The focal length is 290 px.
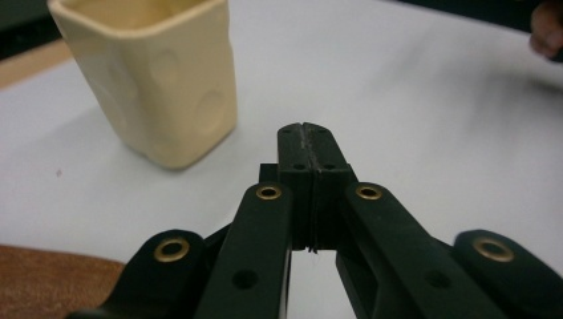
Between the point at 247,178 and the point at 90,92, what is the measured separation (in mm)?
197

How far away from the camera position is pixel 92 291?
129 millimetres

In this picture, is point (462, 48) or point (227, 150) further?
point (462, 48)

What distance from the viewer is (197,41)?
0.168 meters

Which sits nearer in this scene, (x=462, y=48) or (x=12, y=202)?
(x=12, y=202)

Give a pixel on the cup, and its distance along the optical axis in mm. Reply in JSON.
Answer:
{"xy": [157, 73], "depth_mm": 158}

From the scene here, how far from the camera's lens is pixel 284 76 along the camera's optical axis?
317 mm

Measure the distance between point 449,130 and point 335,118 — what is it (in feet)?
0.351

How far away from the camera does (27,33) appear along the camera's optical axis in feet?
4.061

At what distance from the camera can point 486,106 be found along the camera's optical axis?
0.294 metres

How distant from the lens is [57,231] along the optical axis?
7.44 inches

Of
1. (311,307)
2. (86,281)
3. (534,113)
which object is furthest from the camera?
(534,113)

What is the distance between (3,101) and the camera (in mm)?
275

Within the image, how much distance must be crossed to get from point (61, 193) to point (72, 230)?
37 millimetres

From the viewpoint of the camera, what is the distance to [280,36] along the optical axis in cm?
37.6

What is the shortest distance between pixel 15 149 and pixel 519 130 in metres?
0.448

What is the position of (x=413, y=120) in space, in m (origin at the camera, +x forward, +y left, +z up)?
(0.277, -0.127, 0.038)

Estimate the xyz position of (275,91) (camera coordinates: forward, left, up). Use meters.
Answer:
(0.298, 0.006, 0.071)
